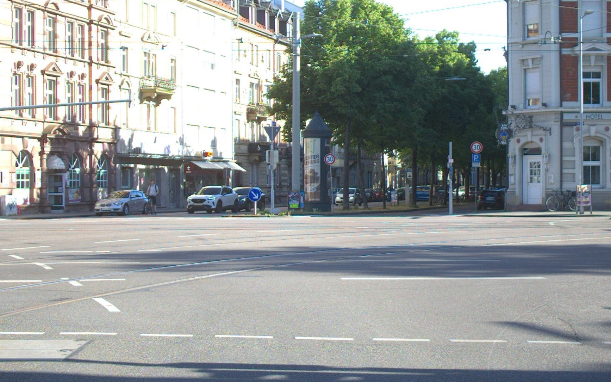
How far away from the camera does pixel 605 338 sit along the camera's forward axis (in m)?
11.3

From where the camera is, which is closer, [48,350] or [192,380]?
[192,380]

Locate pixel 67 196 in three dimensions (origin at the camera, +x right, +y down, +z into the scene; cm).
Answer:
(-1383, 29, 6998)

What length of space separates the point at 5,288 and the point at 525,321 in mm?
6732

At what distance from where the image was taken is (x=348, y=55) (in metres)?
66.1

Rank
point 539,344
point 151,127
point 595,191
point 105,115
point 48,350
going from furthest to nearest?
point 151,127 → point 105,115 → point 595,191 → point 539,344 → point 48,350

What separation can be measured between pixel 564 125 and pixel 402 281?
4247 cm

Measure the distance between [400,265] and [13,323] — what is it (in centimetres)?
868

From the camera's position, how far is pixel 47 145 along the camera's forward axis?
6691cm

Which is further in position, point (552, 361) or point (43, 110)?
point (43, 110)

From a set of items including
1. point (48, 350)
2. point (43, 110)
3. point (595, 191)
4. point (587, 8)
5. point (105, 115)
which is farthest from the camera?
point (105, 115)

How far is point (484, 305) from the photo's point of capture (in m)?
13.9

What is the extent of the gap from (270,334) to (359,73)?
55.7m

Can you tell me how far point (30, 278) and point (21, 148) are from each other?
159 feet

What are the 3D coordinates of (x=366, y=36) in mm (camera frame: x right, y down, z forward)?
(3538, -8977, 70464)

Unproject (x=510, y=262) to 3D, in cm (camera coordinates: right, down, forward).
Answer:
(338, 118, 2000)

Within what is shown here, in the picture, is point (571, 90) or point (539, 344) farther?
point (571, 90)

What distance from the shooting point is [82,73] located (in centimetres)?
7096

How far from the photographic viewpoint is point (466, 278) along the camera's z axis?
678 inches

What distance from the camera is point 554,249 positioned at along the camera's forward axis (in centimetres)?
2333

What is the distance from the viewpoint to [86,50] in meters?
71.7

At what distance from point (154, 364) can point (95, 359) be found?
456mm

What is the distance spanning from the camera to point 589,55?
189 ft
